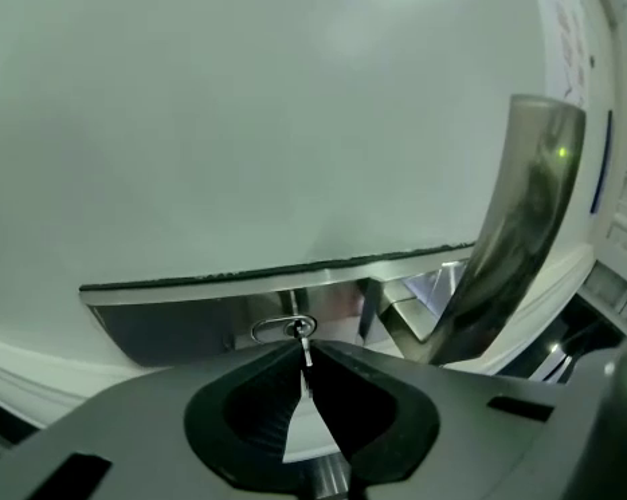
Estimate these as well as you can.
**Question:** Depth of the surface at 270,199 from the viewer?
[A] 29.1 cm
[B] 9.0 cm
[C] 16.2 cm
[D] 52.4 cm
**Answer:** [B]

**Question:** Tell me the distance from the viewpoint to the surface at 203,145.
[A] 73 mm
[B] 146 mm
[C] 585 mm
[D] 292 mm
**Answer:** [A]

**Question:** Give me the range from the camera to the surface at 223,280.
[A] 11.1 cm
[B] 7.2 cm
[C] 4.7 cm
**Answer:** [A]

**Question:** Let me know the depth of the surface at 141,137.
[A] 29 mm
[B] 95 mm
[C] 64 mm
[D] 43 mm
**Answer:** [C]

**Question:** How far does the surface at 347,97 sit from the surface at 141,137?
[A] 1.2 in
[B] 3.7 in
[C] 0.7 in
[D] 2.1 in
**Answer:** [B]

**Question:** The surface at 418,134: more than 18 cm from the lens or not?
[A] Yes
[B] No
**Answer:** [B]

